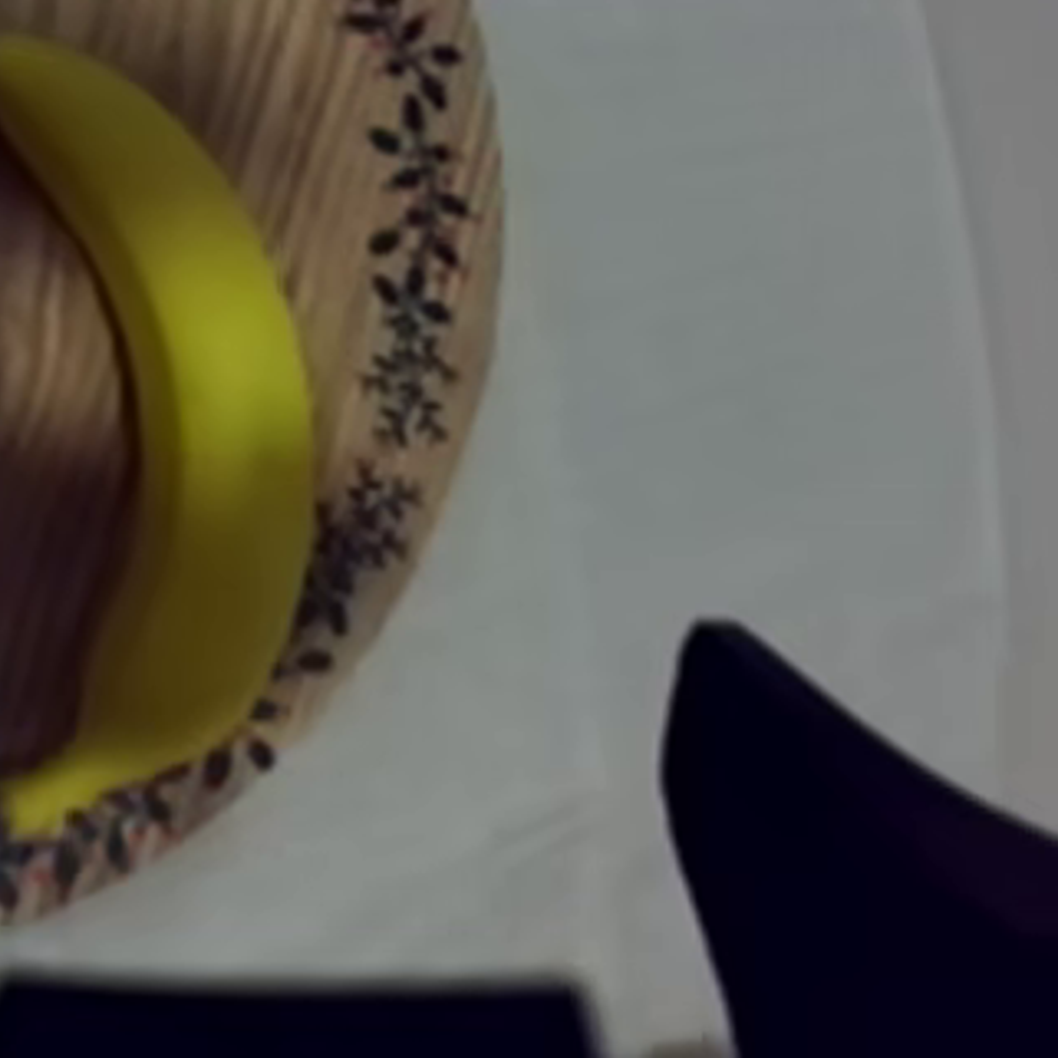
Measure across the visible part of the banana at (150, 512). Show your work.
Physical size ≈ 12.3 cm
Endpoints: (133, 85), (161, 770)
Apparent size = √((161 − 133)² + (770 − 85)²) = 686 px
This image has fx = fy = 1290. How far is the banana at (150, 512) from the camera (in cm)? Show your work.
Depth = focal length × physical size / apparent size = 1290 × 12.3 / 686 = 23.1 cm
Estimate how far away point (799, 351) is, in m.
0.344
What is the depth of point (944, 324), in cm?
37.9
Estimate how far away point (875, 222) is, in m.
0.359
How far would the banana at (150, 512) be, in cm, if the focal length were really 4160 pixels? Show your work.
Depth = focal length × physical size / apparent size = 4160 × 12.3 / 686 = 74.6 cm
